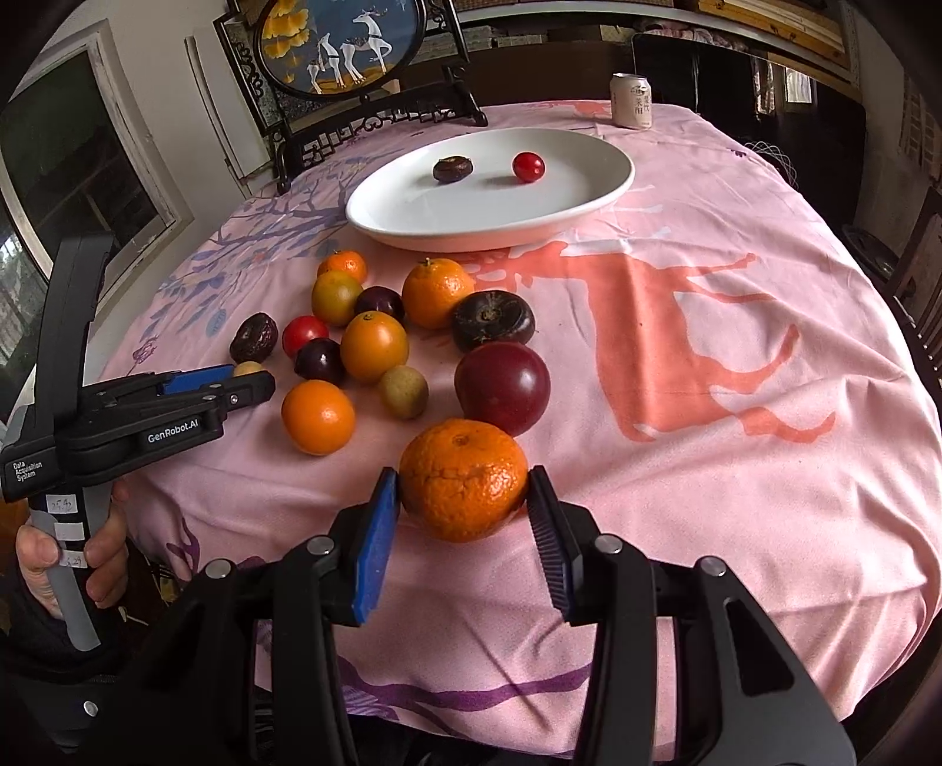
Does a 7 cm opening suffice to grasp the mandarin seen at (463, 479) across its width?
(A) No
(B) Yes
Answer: (B)
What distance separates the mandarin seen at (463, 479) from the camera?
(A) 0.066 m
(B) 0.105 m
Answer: (B)
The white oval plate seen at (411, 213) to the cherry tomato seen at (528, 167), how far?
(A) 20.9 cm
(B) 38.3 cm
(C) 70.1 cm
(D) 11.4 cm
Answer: (D)
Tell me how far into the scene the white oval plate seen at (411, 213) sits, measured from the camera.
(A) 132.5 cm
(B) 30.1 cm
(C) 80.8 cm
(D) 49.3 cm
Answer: (B)
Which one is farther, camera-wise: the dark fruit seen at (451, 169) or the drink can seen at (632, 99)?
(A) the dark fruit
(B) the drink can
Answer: (B)
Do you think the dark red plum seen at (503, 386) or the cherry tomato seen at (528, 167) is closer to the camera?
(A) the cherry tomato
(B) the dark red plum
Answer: (B)
